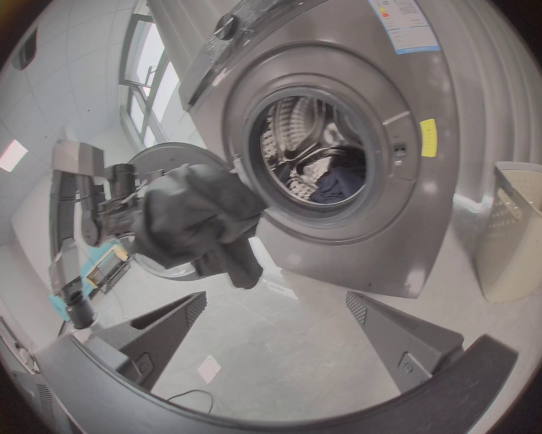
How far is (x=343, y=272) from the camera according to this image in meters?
0.44

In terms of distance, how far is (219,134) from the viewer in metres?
0.38

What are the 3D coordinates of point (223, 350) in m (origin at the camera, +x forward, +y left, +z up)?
(0.458, 0.189, -0.525)

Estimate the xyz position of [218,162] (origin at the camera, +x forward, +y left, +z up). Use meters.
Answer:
(0.389, 0.143, 0.148)

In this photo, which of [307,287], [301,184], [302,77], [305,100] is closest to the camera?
[302,77]

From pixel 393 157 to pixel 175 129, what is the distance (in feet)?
8.29

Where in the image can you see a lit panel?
(11,154)

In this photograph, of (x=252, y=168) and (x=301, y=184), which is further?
(x=301, y=184)

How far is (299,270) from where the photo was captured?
0.60 metres

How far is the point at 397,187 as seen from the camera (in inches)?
8.38

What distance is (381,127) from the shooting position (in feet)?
0.58

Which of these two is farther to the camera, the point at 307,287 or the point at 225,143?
the point at 307,287

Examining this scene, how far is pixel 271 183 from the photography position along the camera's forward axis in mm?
451

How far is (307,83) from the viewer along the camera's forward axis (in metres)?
0.19

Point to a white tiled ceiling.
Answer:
(73, 63)

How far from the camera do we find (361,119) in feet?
0.61

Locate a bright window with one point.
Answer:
(151, 91)

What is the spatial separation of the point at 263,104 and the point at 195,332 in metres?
0.90

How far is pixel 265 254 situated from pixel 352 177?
63.3cm

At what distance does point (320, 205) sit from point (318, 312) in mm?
373
